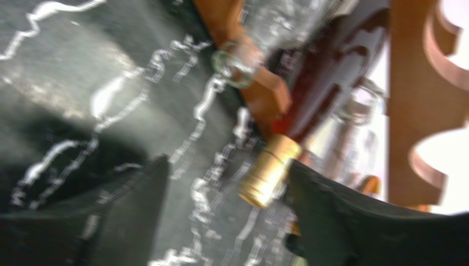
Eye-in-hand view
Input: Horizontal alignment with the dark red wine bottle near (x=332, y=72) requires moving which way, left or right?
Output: right
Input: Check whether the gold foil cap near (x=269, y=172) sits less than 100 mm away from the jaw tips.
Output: yep
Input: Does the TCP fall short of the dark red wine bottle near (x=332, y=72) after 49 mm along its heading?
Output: yep
